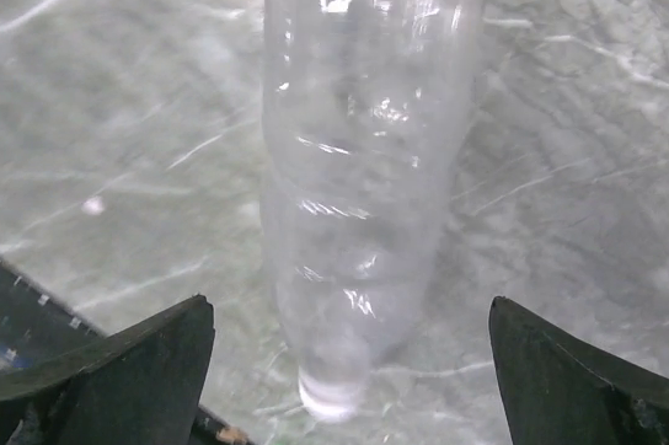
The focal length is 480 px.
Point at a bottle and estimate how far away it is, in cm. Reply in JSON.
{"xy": [373, 33], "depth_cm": 17.8}
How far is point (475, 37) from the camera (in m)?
0.173
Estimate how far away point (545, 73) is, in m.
0.175
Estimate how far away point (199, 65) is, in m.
0.193
